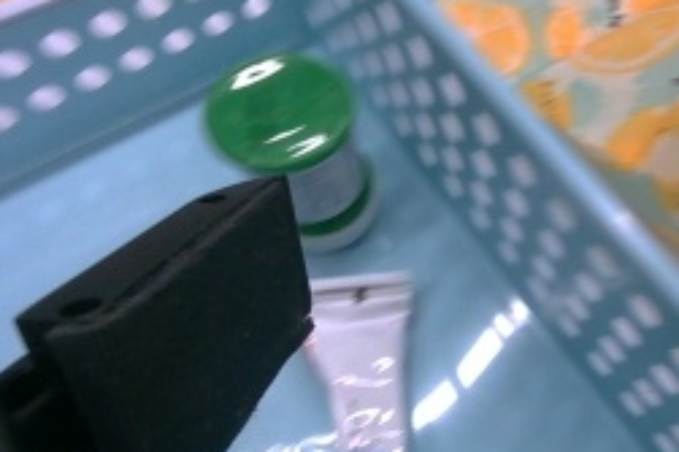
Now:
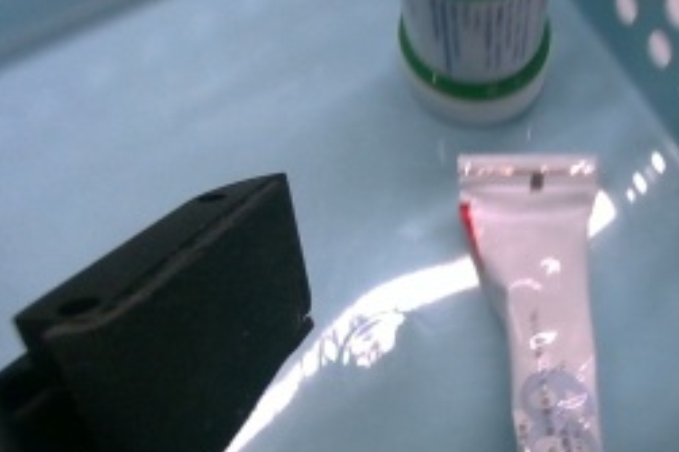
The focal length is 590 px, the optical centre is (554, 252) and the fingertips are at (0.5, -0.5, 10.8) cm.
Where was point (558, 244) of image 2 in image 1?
[376, 344]
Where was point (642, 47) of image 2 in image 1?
[441, 184]
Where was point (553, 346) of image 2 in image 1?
[369, 426]
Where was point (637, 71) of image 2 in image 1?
[446, 200]
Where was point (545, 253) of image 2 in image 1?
[365, 352]
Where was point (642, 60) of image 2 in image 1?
[447, 193]
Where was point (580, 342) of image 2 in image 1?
[392, 420]
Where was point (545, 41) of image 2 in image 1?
[367, 185]
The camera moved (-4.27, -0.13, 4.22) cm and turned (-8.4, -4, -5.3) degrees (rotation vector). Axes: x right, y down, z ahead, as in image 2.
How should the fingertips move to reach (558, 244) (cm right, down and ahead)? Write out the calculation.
Match in image 1: (376, 344)
Lens distortion: small
Without the rotation = (376, 344) rotated by (8.4, 4, 5.3) degrees = (418, 242)
Disparity in x = 418 − 558 = -140 px
Pixels from centre = 418 − 554 = -136 px
Depth = (focal length × move right − pixels from centre × move ahead) / disparity = (590 × (-4.27) − (-136) × 4.22) / (-140) = (-2519.3 − (-573.92)) / (-140) = -1945.38 / (-140) = 13.9 cm
Right of the camera = (x − centre x) × depth / focal length = (558 − 554) × 13.9 / 590 = 0.1 cm
Down from the camera = (y − centre y) × depth / focal length = (244 − 252) × 13.9 / 590 = -0.2 cm
Offset = (right, down, depth) − fingertips = (0.1, -0.2, 13.9) − (0.5, -0.5, 10.8) = (-0.4, 0.3, 3.1) cm
If I closed now, would that point be between the fingertips? no
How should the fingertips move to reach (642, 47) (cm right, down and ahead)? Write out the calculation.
Match in image 1: (441, 184)
Lens distortion: small
Without the rotation = (441, 184) rotated by (8.4, 4, 5.3) degrees = (491, 87)
Disparity in x = 491 − 642 = -151 px
Pixels from centre = 491 − 554 = -63 px
Depth = (focal length × move right − pixels from centre × move ahead) / disparity = (590 × (-4.27) − (-63) × 4.22) / (-151) = (-2519.3 − (-265.86)) / (-151) = -2253.44 / (-151) = 14.9 cm
Right of the camera = (x − centre x) × depth / focal length = (642 − 554) × 14.9 / 590 = 2.2 cm
Down from the camera = (y − centre y) × depth / focal length = (47 − 252) × 14.9 / 590 = -5.2 cm
Offset = (right, down, depth) − fingertips = (2.2, -5.2, 14.9) − (0.5, -0.5, 10.8) = (1.7, -4.7, 4.1) cm
If I closed now, would that point be between the fingertips? no
